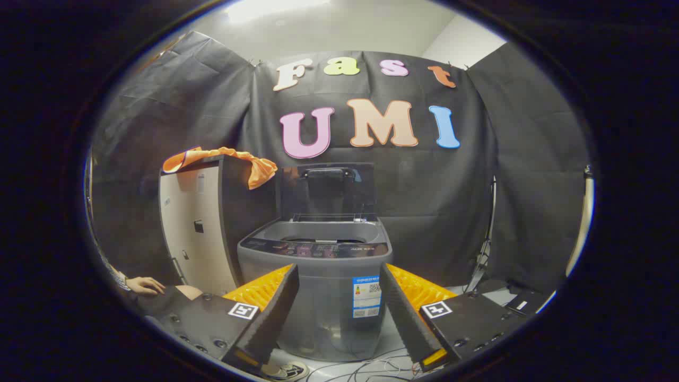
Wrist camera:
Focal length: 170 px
How much distance separates the camera from the orange garment at column 262, row 172 (m)? about 0.474 m
How much distance separates the camera from the light stand at column 485, row 249 (m)? about 0.762 m
How much distance separates the camera from the tall cabinet at column 201, row 233 (m)? about 0.333 m
How much distance separates the camera from the washing machine at column 318, row 286 (m)? about 0.293 m
